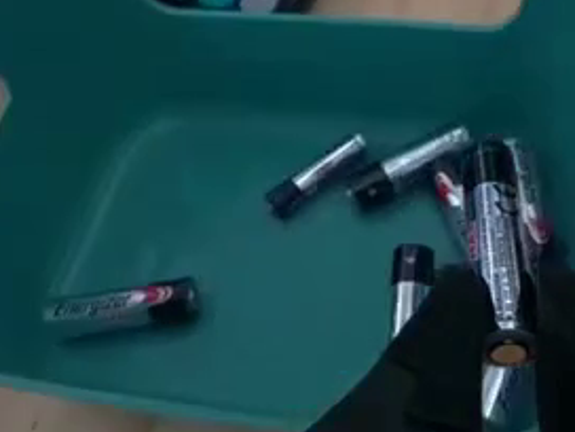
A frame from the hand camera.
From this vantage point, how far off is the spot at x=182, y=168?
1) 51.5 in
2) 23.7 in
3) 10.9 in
3
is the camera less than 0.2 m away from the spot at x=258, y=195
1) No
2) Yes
1
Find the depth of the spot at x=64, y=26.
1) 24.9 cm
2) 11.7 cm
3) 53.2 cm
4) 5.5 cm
1
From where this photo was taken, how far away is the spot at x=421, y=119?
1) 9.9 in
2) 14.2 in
1
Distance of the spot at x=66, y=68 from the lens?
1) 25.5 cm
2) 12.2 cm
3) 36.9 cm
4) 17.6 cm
1
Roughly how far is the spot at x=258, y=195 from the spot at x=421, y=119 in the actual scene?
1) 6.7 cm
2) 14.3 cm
1
